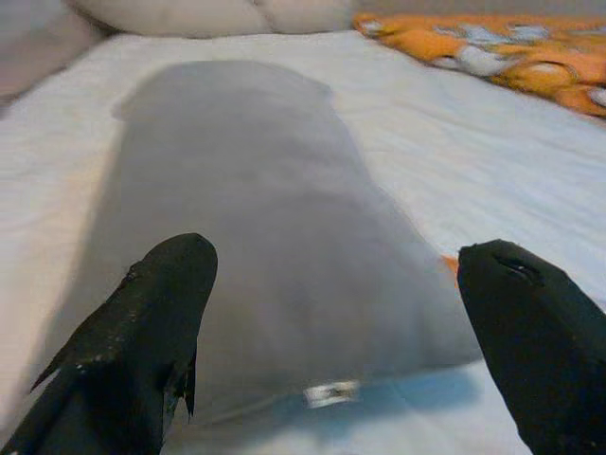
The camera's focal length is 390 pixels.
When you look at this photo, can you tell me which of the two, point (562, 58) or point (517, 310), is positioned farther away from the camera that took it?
Point (562, 58), it's more distant.
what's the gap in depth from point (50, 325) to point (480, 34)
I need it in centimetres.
Looks like 82.1 centimetres.
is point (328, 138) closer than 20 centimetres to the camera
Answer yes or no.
No.
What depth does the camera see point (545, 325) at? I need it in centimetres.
The camera is 6.8 centimetres from point (545, 325).
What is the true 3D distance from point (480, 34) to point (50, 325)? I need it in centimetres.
It's about 119.4 centimetres.
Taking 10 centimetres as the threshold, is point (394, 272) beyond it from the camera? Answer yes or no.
Yes.
